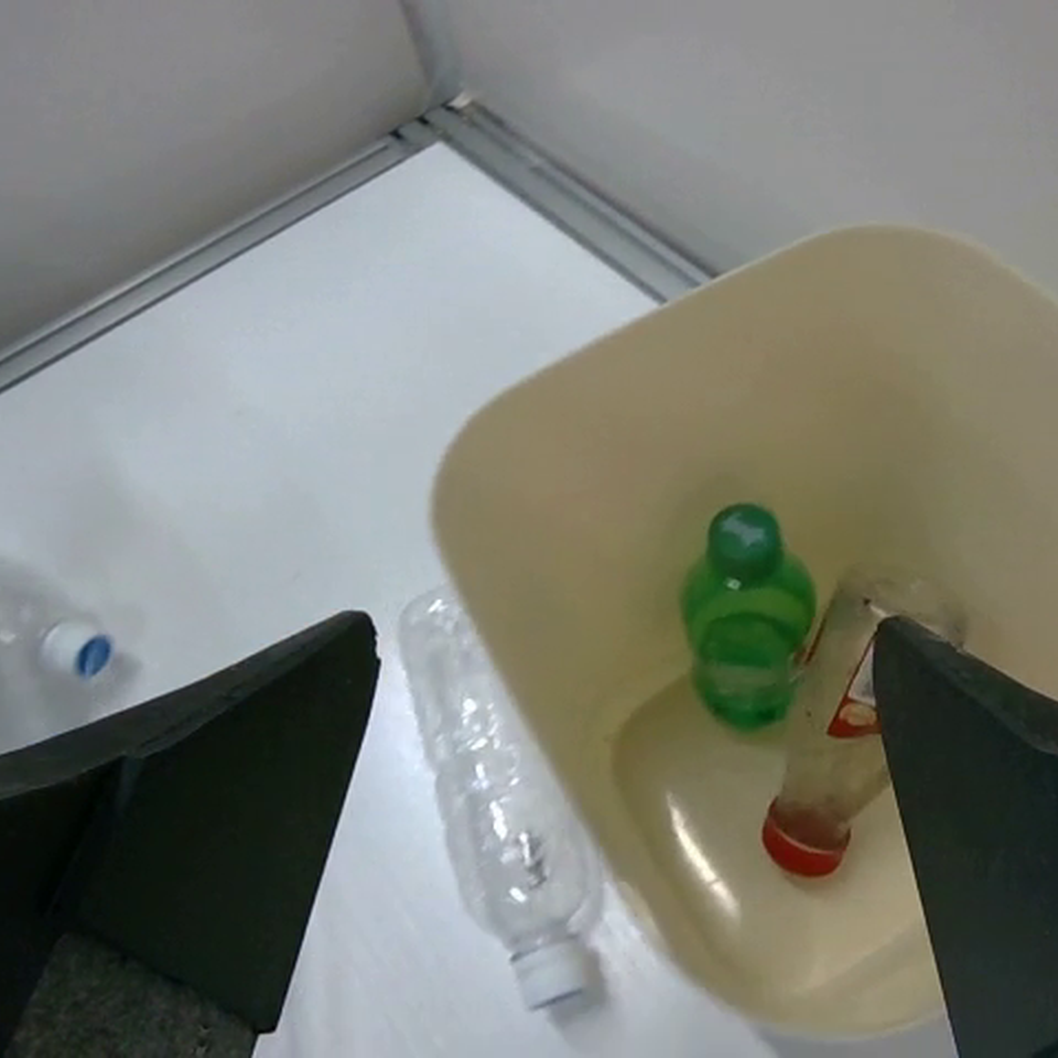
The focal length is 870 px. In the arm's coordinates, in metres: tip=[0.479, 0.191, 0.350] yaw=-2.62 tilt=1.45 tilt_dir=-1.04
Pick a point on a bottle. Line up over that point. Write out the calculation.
Bottle: at (750, 594)
Spot straight below the gripper: (681, 926)
Error right in the image ≈ 0.034 m
Error up in the image ≈ 0.106 m
Image right, in the arm's axes = (cos(yaw), sin(yaw)) = (cos(-2.62), sin(-2.62)) = (-0.867, -0.498)
Image up, in the arm's axes = (-sin(yaw), cos(yaw)) = (0.498, -0.867)
Move = error right × image right + error up × image up = 0.034 × (-0.867, -0.498) + 0.106 × (0.498, -0.867) = (0.023, -0.109) m
Target = tip + move = (0.479, 0.191) + (0.023, -0.109) = (0.502, 0.082) m
Distance to move = √(0.023² + (-0.109)²) = 0.111 m
Lined up before the move (within 0.02 m)? 0.111 ≥ 0.02, so no
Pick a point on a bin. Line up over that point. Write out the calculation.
Bin: at (878, 384)
Spot straight below the gripper: (681, 926)
Error right in the image ≈ 0.085 m
Error up in the image ≈ 0.164 m
Image right, in the arm's axes = (cos(yaw), sin(yaw)) = (cos(-2.62), sin(-2.62)) = (-0.867, -0.498)
Image up, in the arm's axes = (-sin(yaw), cos(yaw)) = (0.498, -0.867)
Move = error right × image right + error up × image up = 0.085 × (-0.867, -0.498) + 0.164 × (0.498, -0.867) = (0.008, -0.185) m
Target = tip + move = (0.479, 0.191) + (0.008, -0.185) = (0.487, 0.006) m
Distance to move = √(0.008² + (-0.185)²) = 0.185 m
Lined up before the move (within 0.02 m)? 0.185 ≥ 0.02, so no
